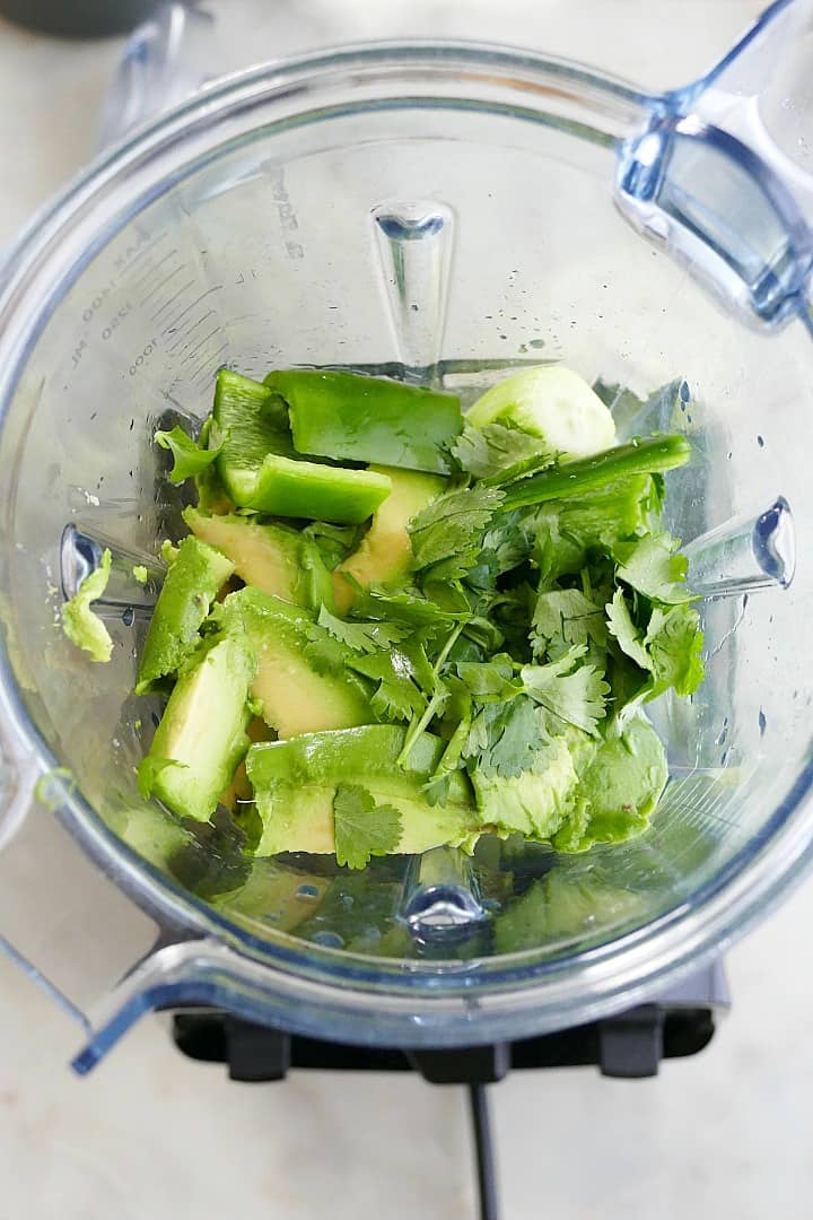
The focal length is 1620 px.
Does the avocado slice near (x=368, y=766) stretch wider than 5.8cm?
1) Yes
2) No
2
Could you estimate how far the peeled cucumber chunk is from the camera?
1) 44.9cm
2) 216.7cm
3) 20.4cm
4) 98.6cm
1
